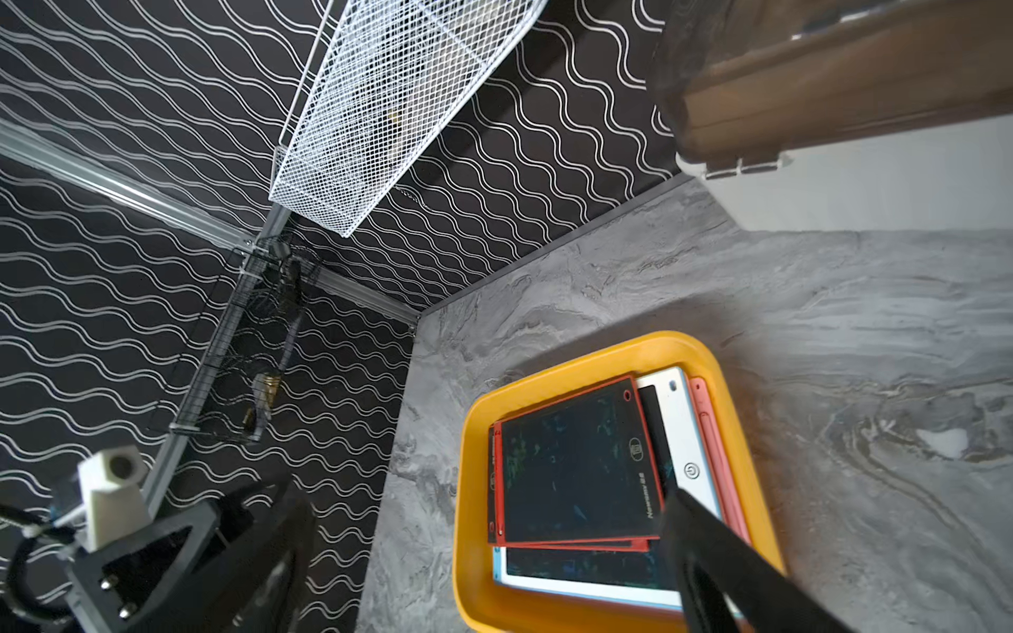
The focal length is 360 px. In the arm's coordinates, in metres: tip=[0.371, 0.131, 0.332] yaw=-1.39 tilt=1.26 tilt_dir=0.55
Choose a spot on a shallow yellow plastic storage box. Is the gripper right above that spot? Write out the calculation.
Shallow yellow plastic storage box: at (494, 607)
Going straight down, the gripper lands at: (815, 565)
Offset right in the picture: about -0.334 m
Offset up in the picture: about -0.035 m
Picture right, in the arm's axes = (cos(yaw), sin(yaw)) = (cos(-1.39), sin(-1.39)) = (0.180, -0.984)
Picture up, in the arm's axes = (-sin(yaw), cos(yaw)) = (0.984, 0.180)
Move = offset right * picture right + offset up * picture up = -0.334 * (0.180, -0.984) + (-0.035) * (0.984, 0.180) = (-0.095, 0.322) m
New position = tip + move = (0.371, 0.131) + (-0.095, 0.322) = (0.276, 0.453) m
Distance to move = sqrt((-0.095)^2 + 0.322^2) = 0.336 m
Lined up (within 0.02 m)? 0.336 >= 0.02, so no
